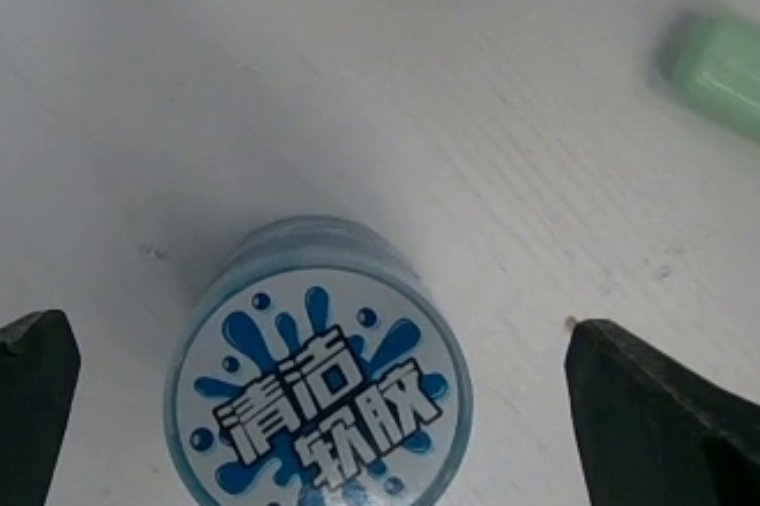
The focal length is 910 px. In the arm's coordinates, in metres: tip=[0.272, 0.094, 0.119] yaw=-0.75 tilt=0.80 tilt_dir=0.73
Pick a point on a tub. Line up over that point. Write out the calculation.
Tub: pixel (322, 412)
Spot straight below the gripper: (309, 307)
Offset right in the image ~ 0.003 m
Offset up in the image ~ -0.022 m
Image right, in the arm's axes = (cos(yaw), sin(yaw)) = (cos(-0.75), sin(-0.75)) = (0.732, -0.682)
Image up, in the arm's axes = (-sin(yaw), cos(yaw)) = (0.682, 0.732)
Move = offset right * image right + offset up * image up = 0.003 * (0.732, -0.682) + (-0.022) * (0.682, 0.732) = (-0.013, -0.018) m
Goal = tip + move = (0.272, 0.094) + (-0.013, -0.018) = (0.259, 0.076) m
Length of the move = sqrt((-0.013)**2 + (-0.018)**2) = 0.022 m
Lined up before moving (within 0.02 m)? 0.022 >= 0.02, so no
